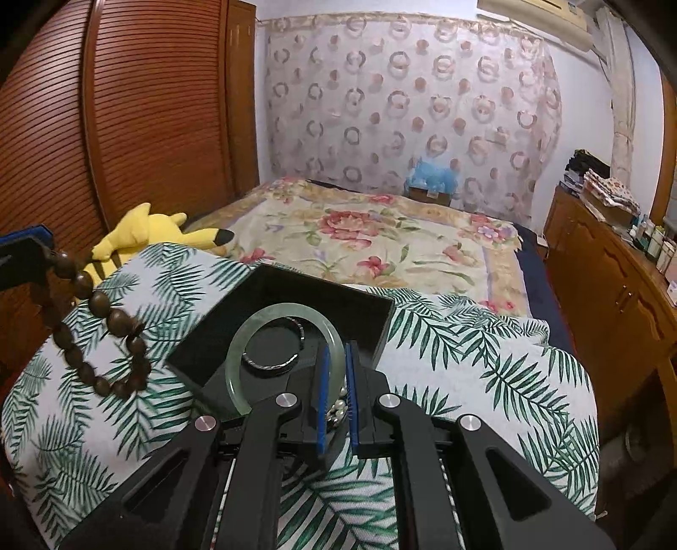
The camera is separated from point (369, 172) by 1.9 m.
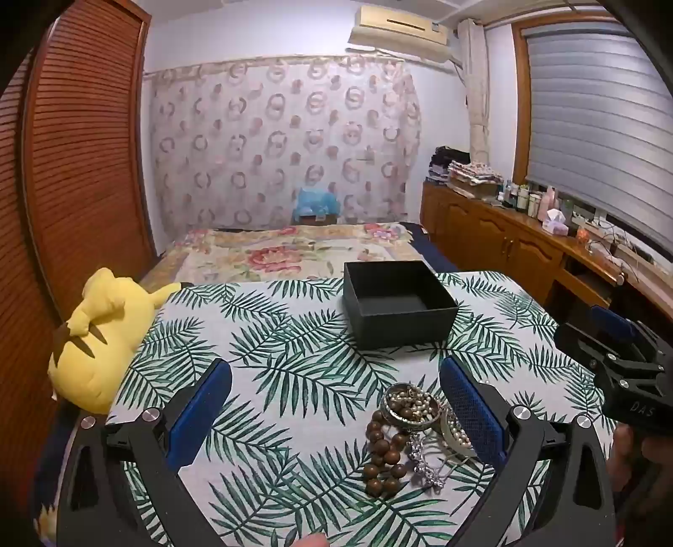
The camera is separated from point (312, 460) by 0.2 m.
